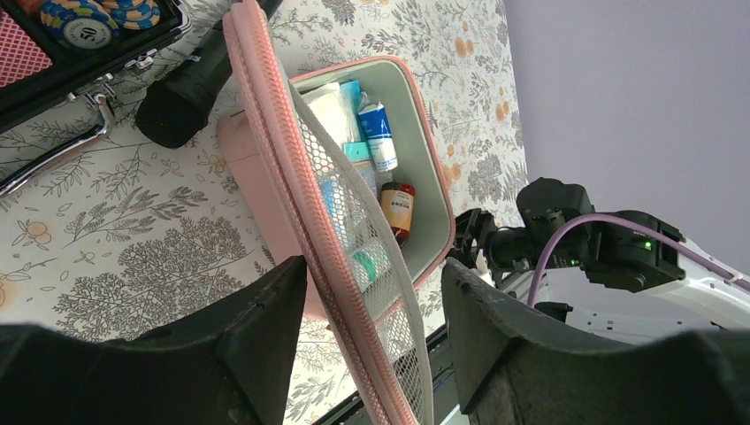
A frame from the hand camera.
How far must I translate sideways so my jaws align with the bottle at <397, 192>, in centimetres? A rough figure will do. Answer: right: 3
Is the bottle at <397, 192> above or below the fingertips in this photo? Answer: above
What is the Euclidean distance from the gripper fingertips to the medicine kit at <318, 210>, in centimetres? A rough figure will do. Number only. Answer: 4
